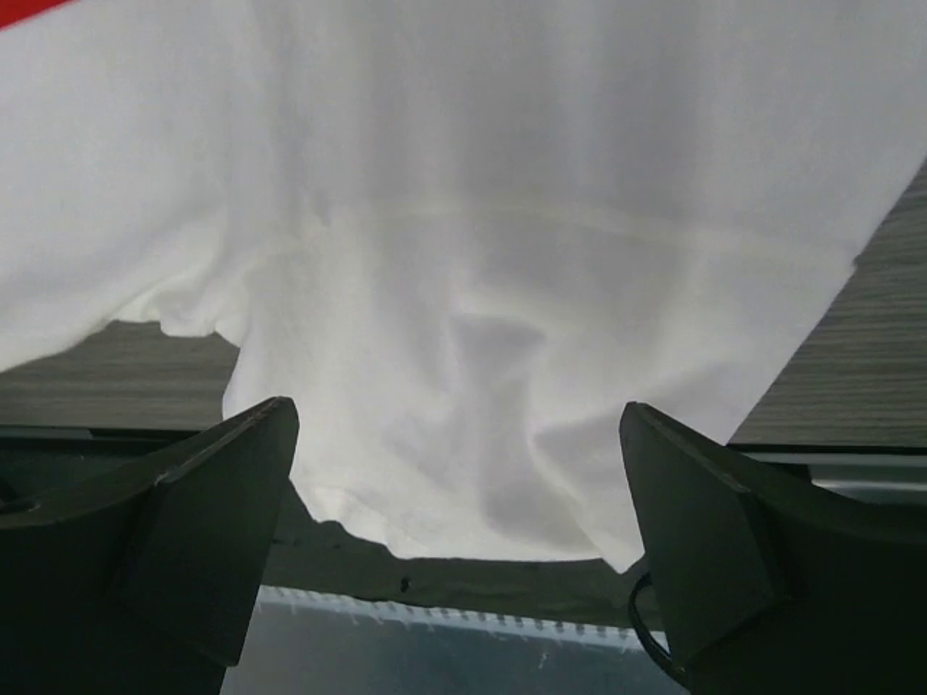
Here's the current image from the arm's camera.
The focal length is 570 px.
(1) What's the approach distance from the fingertips to the cloth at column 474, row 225?
Solution: 6.5 cm
(2) Which way is the cloth from the fingertips, left or right, and how far?
Solution: right: 0.5 cm
